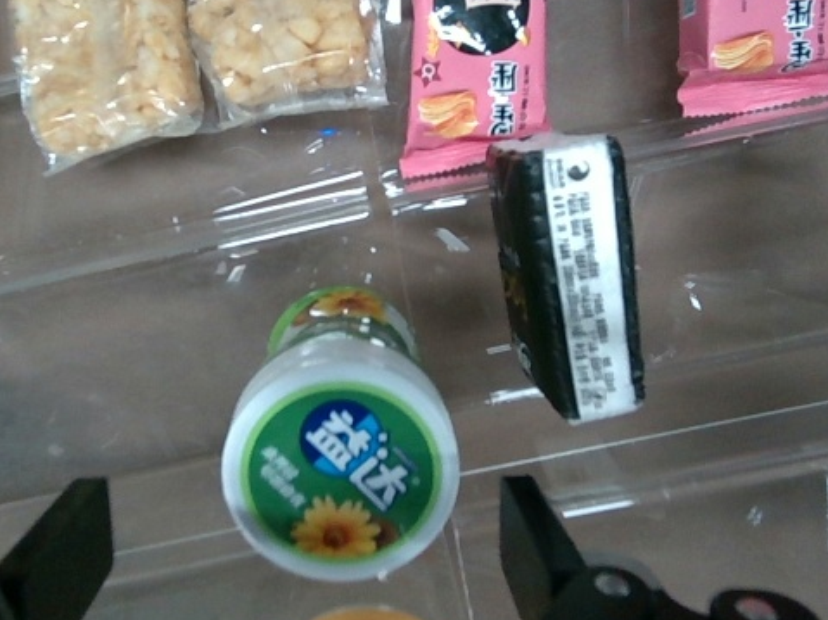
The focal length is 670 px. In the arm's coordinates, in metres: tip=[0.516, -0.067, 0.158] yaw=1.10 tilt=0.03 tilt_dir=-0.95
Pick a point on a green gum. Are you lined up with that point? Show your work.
Green gum: at (341, 444)
Where the gripper would land: (311, 483)
Offset right in the image: about 0.008 m
Offset up in the image: about 0.012 m
Image right, in the arm's axes = (cos(yaw), sin(yaw)) = (cos(1.10), sin(1.10)) = (0.454, 0.891)
Image up, in the arm's axes = (-sin(yaw), cos(yaw)) = (-0.891, 0.454)
Move = offset right * image right + offset up * image up = 0.008 * (0.454, 0.891) + 0.012 * (-0.891, 0.454) = (-0.007, 0.013) m
Target = tip + move = (0.516, -0.067) + (-0.007, 0.013) = (0.509, -0.054) m
Length of the move = sqrt((-0.007)^2 + 0.013^2) = 0.015 m
Lined up (within 0.02 m)? 0.015 < 0.02, so yes
